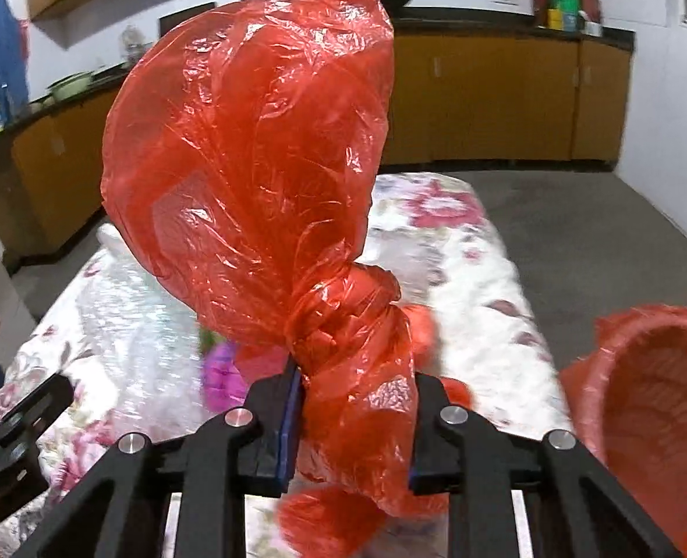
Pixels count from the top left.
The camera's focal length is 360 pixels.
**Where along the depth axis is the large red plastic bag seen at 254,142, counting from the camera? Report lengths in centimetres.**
8.6 cm

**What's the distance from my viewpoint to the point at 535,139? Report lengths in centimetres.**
154.2 cm

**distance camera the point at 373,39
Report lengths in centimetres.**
8.9 cm

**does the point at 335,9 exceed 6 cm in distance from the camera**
yes

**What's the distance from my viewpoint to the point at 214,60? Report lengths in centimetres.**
8.3 cm

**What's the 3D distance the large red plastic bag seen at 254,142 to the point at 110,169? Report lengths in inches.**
2.0 in

